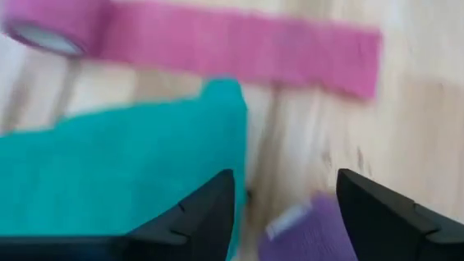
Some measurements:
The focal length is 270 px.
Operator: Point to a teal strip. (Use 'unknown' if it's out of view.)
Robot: (x=115, y=170)
